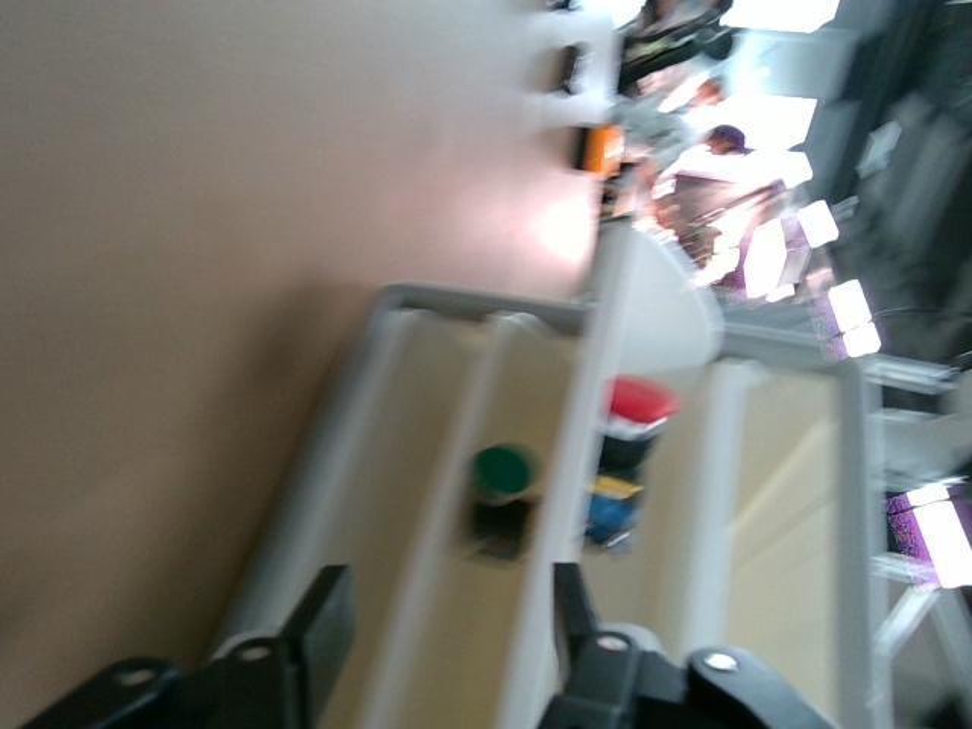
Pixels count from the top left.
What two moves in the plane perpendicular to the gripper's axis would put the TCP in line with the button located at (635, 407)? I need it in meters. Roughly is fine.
right 0.08 meters, then up 0.03 meters
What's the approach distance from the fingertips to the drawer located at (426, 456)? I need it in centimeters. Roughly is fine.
about 24 centimeters
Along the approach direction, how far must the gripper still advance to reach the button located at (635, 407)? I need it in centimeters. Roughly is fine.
about 13 centimeters
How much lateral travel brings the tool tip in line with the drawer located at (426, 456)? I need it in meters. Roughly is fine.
left 0.03 meters
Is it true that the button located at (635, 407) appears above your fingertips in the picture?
yes
